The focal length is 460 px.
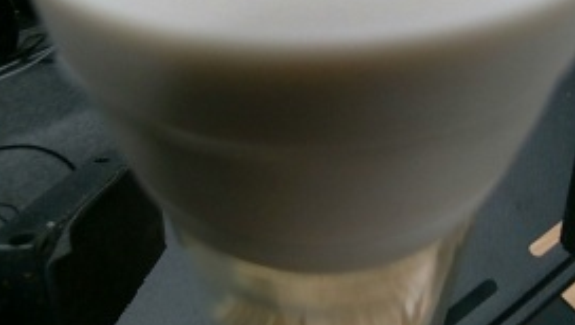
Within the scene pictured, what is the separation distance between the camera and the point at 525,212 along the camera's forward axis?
0.619ft

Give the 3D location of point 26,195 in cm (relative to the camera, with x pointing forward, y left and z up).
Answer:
(149.7, 81.9, -10.2)

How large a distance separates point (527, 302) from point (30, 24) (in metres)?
2.127

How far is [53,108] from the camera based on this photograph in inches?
65.98

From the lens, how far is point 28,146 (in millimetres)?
1578

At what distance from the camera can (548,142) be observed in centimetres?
21.1

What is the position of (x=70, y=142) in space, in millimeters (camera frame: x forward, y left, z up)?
(1573, 721, 69)

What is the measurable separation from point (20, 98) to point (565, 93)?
187.5 cm

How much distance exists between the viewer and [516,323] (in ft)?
0.516

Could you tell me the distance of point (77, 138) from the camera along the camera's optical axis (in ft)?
5.181

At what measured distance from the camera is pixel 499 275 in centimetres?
17.1

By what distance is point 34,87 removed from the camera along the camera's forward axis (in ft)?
5.750
